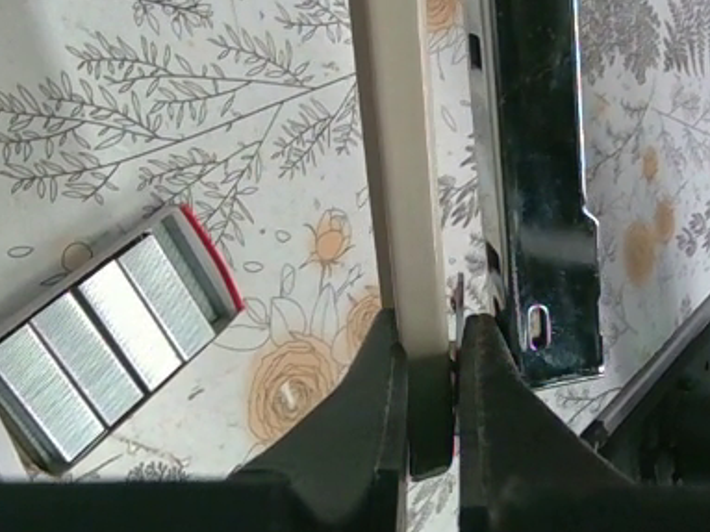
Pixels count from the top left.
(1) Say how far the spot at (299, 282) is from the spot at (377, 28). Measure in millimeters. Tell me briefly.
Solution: 175 mm or so.
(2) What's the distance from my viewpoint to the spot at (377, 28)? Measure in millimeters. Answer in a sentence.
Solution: I'd say 104 mm.
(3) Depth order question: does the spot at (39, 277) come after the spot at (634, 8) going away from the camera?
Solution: No
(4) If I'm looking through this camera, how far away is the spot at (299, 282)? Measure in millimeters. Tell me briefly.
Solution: Approximately 273 mm.
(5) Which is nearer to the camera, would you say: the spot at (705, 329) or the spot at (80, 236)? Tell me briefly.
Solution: The spot at (80, 236), it seems.
